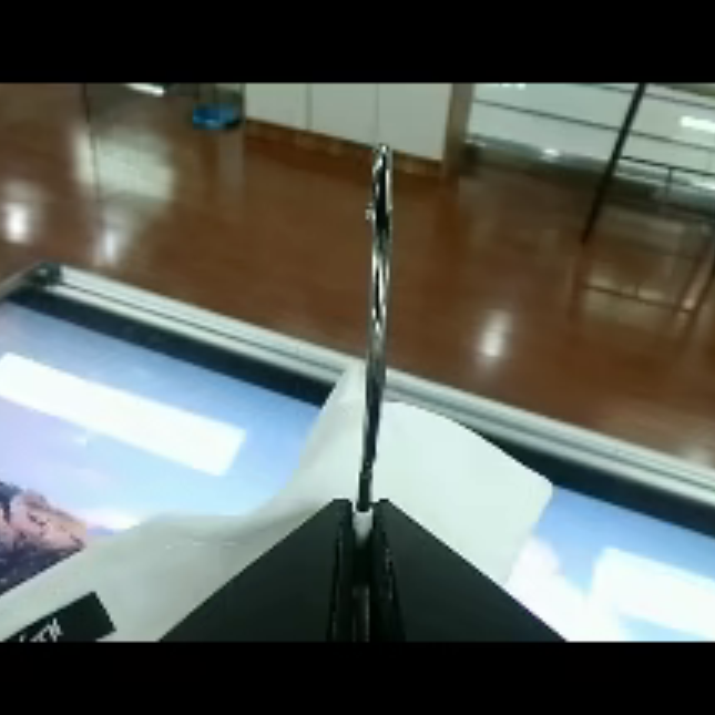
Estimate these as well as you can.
<question>how far away is the surface at (121, 320) from the surface at (194, 620)
In centimeters, please.</question>
<answer>99.5 cm.</answer>
<question>how far away is the surface at (154, 493) from the camera in this shot
In centimeters, please.</question>
<answer>80.2 cm.</answer>
<question>What is the distance between the camera and the surface at (194, 620), in centimeters?</question>
<answer>10.8 cm.</answer>
<question>Is the surface at (184, 427) or the surface at (254, 610) the nearer one?</question>
<answer>The surface at (254, 610).</answer>
